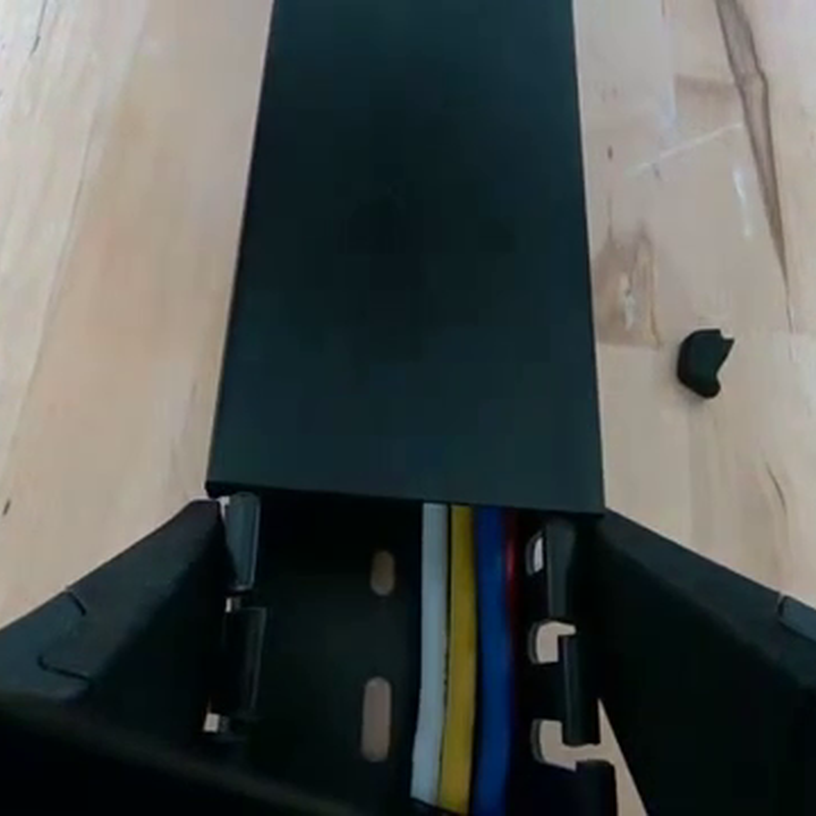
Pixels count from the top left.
Suppose a gust pushed the black lid at (411, 352) rightward in the camera's view. Would that bring it nearer to the small black scrap at (703, 354) side to side? Yes.
Which side of the black lid at (411, 352), left or right in the camera view, faces away from the small black scrap at (703, 354)? Left.
Suppose one were moved onto the camera's line of sight to the other, both keeping their distances. Which of the black lid at (411, 352) or the small black scrap at (703, 354) would be blocked? The small black scrap.
Which direction should the black lid at (411, 352) be pushed, away from the camera or toward the camera, so it ends up the same distance from the lens as the small black scrap at (703, 354)? Away from the camera.
